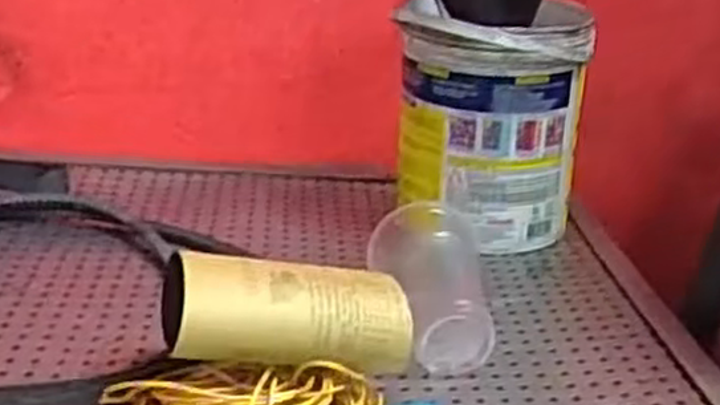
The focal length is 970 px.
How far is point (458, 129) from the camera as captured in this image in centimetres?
83.2

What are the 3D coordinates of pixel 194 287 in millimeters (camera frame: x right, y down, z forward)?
(-94, 48, 558)

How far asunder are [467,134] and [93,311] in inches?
13.27

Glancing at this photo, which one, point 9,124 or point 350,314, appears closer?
point 350,314

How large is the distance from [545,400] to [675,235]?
1.682ft

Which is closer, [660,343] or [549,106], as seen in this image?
[660,343]

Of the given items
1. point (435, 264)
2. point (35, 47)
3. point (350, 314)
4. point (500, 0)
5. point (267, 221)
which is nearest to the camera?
point (350, 314)

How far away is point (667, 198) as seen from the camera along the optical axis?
1103mm

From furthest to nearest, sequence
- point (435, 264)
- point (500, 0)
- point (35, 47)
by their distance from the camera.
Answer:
point (35, 47) > point (500, 0) > point (435, 264)

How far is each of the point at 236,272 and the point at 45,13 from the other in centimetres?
56.7

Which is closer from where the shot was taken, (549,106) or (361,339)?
(361,339)

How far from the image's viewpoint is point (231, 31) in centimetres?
103.1

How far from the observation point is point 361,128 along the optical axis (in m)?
1.031

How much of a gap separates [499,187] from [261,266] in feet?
1.023

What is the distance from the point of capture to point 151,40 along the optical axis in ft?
3.398

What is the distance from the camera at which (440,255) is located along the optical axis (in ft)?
2.268

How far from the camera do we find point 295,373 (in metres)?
0.590

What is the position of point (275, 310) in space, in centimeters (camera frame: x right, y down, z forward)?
(-5.0, 6.3, 57.4)

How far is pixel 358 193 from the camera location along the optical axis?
3.237 feet

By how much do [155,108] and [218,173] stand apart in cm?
10.9

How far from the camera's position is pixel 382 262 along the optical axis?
716mm

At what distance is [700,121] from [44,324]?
726 millimetres

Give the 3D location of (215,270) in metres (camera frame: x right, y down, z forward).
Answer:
(-0.085, 0.040, 0.573)
